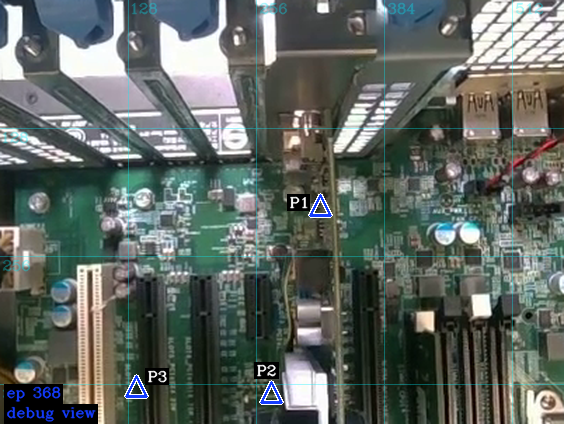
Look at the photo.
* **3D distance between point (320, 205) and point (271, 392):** 7 cm.
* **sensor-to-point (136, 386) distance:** 21 cm.
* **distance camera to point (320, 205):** 22 cm.
